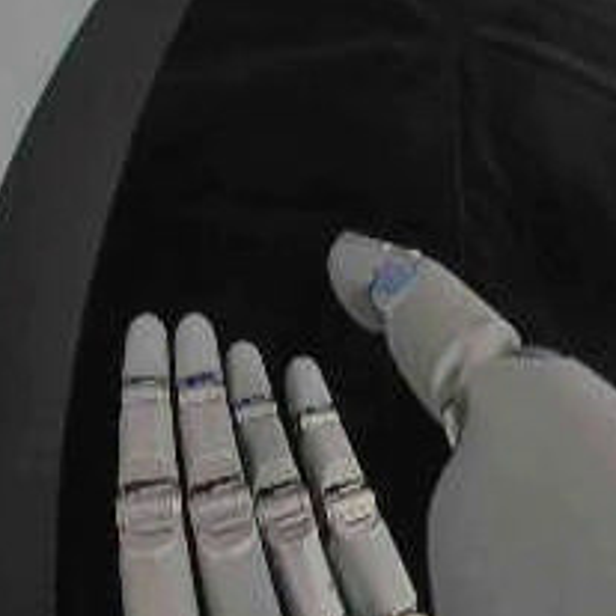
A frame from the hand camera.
Question: Camera-to-point column 581, row 138 range (cm)? Digits only.
Answer: 73.8

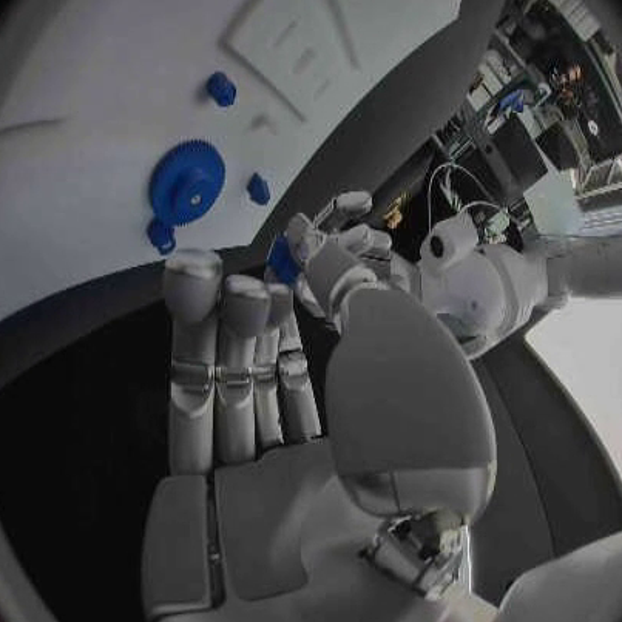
Question: Camera-to-point column 249, row 224 range (cm)? Digits only.
Answer: 26.5

